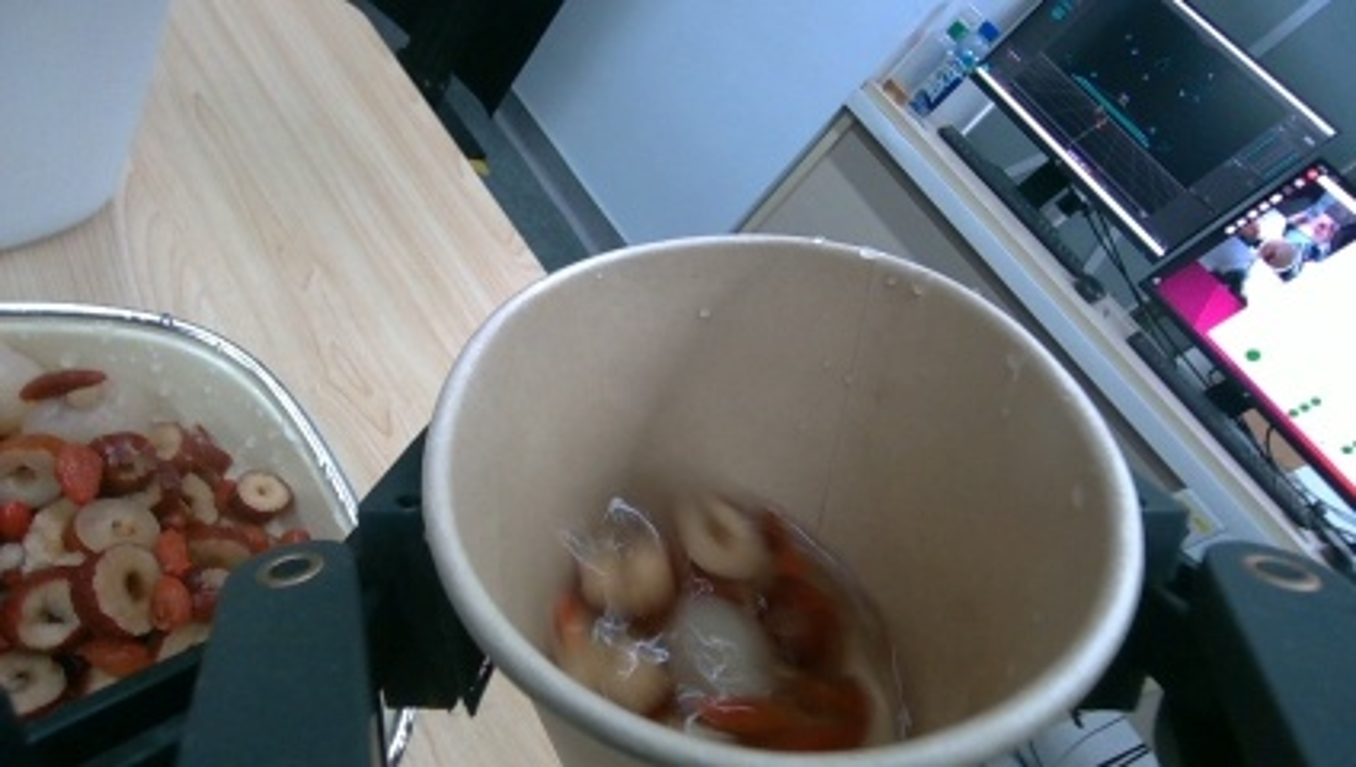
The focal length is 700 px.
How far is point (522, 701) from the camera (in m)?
0.312
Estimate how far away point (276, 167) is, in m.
0.419
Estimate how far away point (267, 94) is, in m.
0.455
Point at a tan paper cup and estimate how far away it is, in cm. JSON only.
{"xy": [785, 372], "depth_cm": 11.4}
